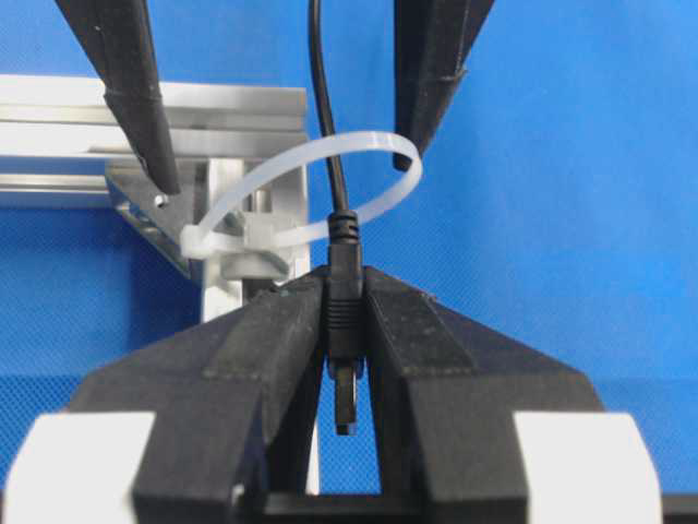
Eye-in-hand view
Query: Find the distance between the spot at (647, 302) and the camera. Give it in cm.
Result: I'd estimate 23.7 cm.
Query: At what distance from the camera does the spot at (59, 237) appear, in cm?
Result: About 21.9 cm from the camera.
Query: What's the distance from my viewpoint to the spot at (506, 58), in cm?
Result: Close to 28.6 cm.
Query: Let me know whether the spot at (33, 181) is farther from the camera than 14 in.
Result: no
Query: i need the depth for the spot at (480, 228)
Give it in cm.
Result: Estimated at 24.3 cm.
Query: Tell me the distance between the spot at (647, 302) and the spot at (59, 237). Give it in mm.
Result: They're about 196 mm apart.
